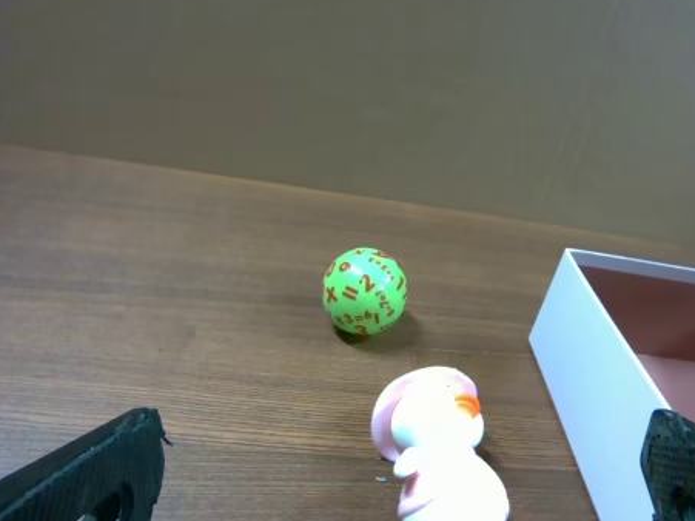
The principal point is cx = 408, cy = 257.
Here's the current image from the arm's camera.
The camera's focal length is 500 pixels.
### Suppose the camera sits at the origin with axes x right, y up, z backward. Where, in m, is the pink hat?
0.018, -0.069, -0.296

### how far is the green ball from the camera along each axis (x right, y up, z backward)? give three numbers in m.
-0.029, -0.019, -0.352

